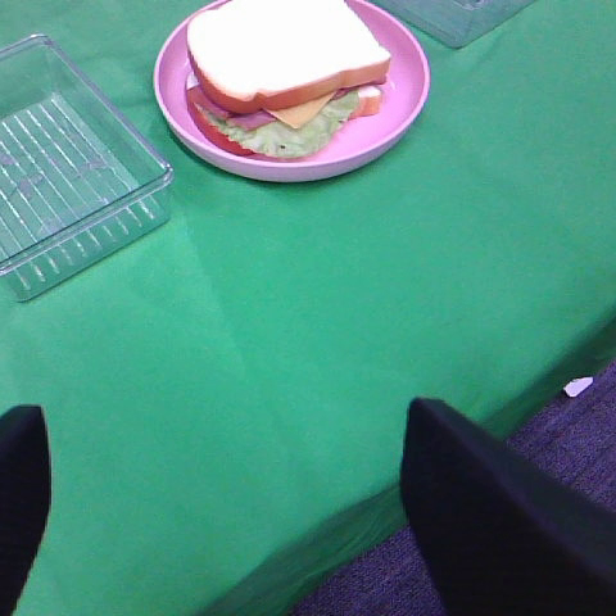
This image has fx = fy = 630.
Q: Distance of the plate located at (363, 140) from the gripper fingertips? Answer in a sentence.
A: That's about 40.1 centimeters.
Q: On which side, left or right, of the fingers is the box located at (48, 180)? Tell me briefly.
A: Left.
Q: how much do i slide the jaws over and up or down so they're lined up on the bread slice located at (261, 54)
Answer in a sentence.
A: Correction is 3.3 centimeters to the right and 6.2 centimeters up.
